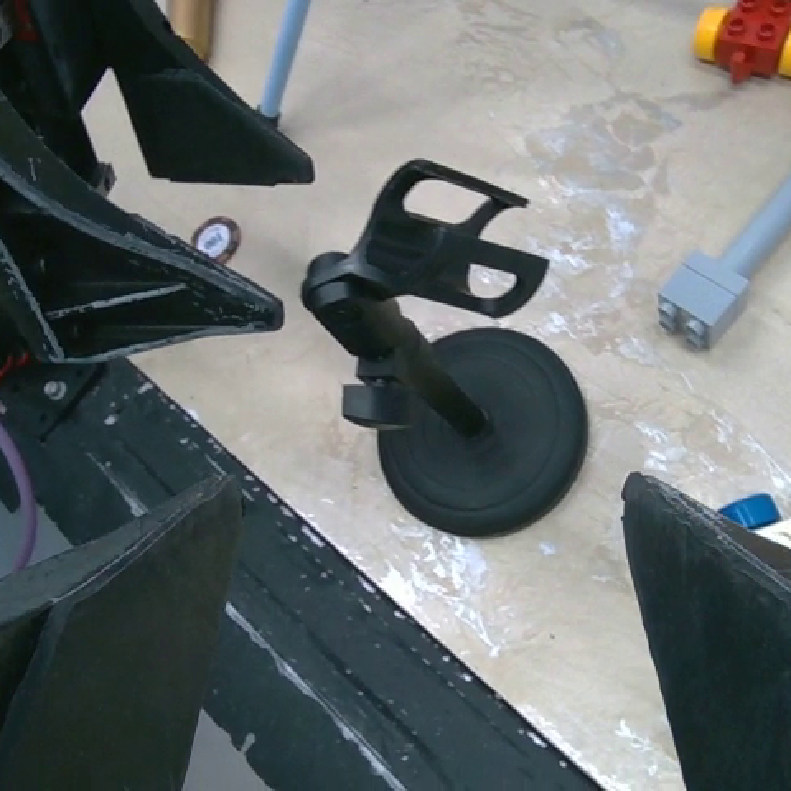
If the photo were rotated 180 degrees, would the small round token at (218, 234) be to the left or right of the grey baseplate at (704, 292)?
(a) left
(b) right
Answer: b
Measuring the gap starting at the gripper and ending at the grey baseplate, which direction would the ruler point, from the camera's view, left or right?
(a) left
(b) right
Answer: b
